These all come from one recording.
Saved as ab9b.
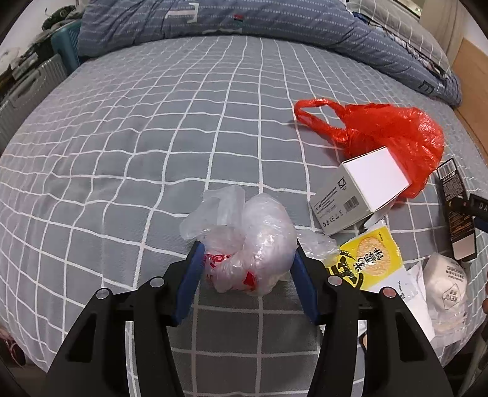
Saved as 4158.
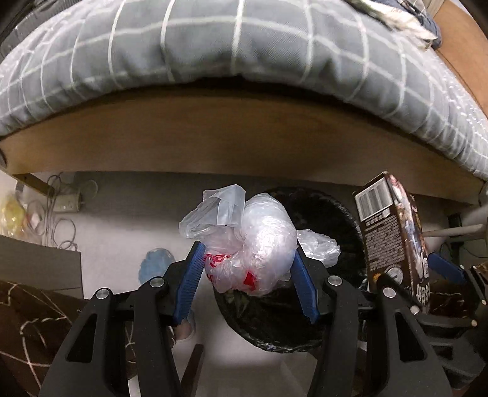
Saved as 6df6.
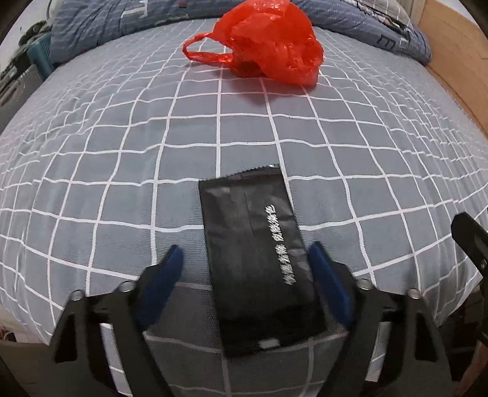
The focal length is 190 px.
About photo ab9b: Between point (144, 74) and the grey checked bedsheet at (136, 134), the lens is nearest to the grey checked bedsheet at (136, 134).
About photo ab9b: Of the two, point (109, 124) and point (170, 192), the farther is point (109, 124).
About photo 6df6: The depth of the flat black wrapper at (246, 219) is 11cm.
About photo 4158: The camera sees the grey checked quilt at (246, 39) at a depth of 9cm.
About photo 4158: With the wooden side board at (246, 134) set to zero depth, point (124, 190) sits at 33cm.
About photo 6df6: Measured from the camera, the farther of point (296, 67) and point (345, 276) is point (296, 67).
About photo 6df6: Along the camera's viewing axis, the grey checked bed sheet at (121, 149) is 15cm out.
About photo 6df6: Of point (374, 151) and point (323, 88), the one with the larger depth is point (323, 88).
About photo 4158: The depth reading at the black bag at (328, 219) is 35cm.
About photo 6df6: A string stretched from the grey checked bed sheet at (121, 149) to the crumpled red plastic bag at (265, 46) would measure 16cm.
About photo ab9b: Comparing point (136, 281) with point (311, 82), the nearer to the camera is point (136, 281).
